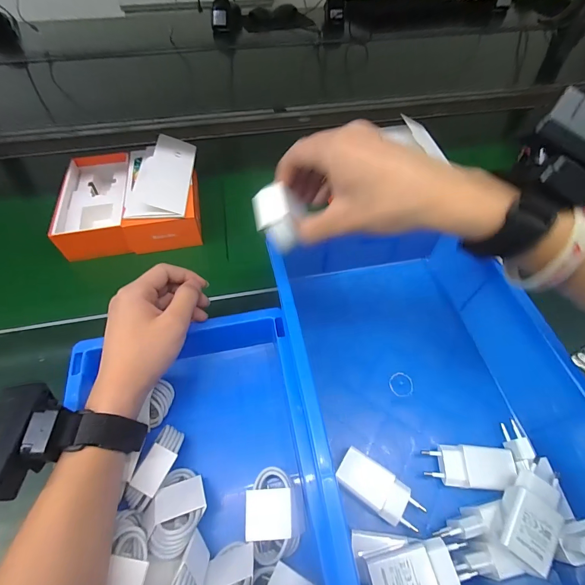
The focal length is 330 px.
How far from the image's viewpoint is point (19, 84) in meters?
1.09

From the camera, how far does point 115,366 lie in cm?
26.5

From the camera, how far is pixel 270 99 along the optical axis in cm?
119.4

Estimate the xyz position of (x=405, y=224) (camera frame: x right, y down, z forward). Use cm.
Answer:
(7.8, -4.7, 22.5)

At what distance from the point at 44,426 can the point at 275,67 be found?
4.104 ft

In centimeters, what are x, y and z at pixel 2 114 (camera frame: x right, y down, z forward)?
(-93.6, -57.4, 106.1)

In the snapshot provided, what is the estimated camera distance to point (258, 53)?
43.72 inches

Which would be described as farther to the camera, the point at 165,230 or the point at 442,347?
the point at 165,230

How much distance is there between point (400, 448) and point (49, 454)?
29.8 cm

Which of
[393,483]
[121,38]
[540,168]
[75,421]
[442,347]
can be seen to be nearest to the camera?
[540,168]

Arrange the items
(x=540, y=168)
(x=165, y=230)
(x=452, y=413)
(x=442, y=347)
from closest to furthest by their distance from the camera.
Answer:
(x=540, y=168), (x=452, y=413), (x=442, y=347), (x=165, y=230)

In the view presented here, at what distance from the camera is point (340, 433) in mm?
334

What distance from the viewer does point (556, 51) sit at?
1.14 metres

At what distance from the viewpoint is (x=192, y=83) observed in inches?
43.79

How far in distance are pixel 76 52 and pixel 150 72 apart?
0.688 ft

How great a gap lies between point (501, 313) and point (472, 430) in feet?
0.41

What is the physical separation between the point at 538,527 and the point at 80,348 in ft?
1.38

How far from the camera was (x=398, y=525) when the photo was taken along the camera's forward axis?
0.950 feet

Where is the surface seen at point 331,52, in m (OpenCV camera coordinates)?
(0.136, -0.847, 1.158)

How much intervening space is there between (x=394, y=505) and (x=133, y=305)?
0.937ft

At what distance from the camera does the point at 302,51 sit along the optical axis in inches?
41.51

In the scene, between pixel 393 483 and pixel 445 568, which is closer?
pixel 445 568
